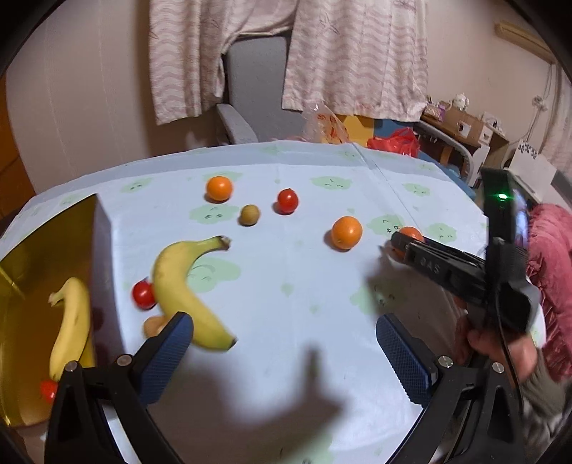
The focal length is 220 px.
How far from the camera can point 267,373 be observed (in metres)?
0.150

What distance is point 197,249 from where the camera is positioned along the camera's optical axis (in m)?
0.218

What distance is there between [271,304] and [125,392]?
0.155 m

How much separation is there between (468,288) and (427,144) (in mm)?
1634

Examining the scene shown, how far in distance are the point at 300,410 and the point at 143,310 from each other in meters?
0.166

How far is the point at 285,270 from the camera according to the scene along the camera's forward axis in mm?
221

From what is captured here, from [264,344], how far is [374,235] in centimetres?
19.1

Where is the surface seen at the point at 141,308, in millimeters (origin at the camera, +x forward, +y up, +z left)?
(170, -56, 133)

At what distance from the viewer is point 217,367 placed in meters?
0.150

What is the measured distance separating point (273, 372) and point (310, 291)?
84 millimetres

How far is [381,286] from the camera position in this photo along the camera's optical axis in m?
0.211

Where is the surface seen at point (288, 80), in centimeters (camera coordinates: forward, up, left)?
(76.1, 75.0, -2.1)

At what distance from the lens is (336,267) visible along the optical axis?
0.744 feet

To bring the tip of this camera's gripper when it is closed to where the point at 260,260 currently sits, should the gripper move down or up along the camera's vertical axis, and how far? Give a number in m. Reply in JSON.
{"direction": "up", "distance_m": 0.023}

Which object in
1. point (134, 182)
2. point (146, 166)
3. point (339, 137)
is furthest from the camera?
point (339, 137)

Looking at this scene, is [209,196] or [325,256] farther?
[209,196]

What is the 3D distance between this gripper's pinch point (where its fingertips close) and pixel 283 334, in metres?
0.057

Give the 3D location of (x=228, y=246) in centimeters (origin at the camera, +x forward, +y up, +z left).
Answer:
(23.0, 0.3, 5.8)

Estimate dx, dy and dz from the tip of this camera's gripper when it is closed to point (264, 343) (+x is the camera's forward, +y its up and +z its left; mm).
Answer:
(37, -43, 16)

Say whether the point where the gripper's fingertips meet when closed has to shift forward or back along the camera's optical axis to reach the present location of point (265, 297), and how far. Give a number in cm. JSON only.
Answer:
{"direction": "forward", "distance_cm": 6.8}

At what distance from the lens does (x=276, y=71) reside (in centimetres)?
72.7

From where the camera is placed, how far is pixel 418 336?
0.561ft

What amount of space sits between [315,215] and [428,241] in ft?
0.491

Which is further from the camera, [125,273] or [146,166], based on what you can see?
[146,166]

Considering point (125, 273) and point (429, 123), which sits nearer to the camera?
point (125, 273)

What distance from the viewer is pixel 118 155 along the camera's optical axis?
0.924 metres

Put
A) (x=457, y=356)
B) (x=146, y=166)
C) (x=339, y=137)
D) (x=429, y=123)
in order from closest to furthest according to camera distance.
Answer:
(x=457, y=356) → (x=146, y=166) → (x=339, y=137) → (x=429, y=123)
